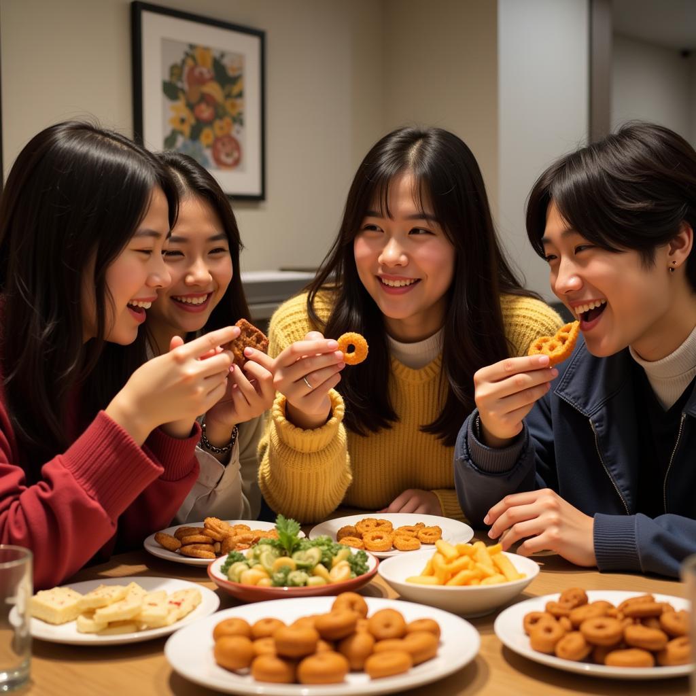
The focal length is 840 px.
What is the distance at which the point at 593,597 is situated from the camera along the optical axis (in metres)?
1.25

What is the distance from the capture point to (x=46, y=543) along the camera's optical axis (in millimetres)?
1310

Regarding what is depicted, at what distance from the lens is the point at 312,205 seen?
4.77 m

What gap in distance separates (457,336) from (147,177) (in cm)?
100

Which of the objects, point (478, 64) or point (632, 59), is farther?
point (632, 59)

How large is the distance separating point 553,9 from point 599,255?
3459mm

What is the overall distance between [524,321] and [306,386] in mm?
812

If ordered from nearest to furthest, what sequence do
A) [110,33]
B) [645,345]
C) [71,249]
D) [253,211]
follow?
1. [71,249]
2. [645,345]
3. [110,33]
4. [253,211]

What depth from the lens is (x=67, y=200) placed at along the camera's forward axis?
5.09ft

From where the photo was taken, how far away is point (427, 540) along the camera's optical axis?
161 cm

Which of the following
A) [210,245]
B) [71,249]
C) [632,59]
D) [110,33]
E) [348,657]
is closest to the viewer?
[348,657]

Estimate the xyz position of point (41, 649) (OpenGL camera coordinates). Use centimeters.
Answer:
(-43, -42, -117)

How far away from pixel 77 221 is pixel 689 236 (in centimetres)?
124

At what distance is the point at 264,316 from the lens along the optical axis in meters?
4.01

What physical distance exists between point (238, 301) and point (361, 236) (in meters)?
0.39

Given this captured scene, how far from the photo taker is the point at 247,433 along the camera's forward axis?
2459 millimetres

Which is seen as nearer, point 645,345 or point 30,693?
point 30,693

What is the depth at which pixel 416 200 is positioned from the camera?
2.23 m

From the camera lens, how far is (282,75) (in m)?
4.48

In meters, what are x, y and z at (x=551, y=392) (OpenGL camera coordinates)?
(0.47, -0.10, -1.92)

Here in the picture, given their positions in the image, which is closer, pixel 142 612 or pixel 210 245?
pixel 142 612

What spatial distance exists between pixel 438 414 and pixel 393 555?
31.7 inches

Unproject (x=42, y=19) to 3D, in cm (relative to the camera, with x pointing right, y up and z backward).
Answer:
(-128, 138, -351)
